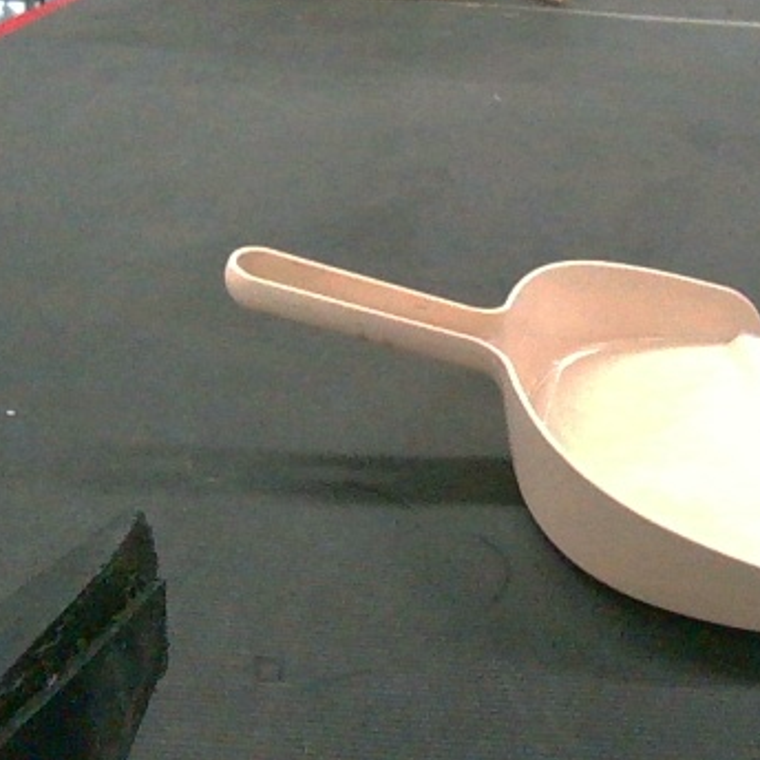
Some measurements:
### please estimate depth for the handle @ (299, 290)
The handle @ (299, 290) lies at roughly 14.7 inches from the camera.

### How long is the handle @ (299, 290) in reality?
End to end, the handle @ (299, 290) spans about 4.9 inches.

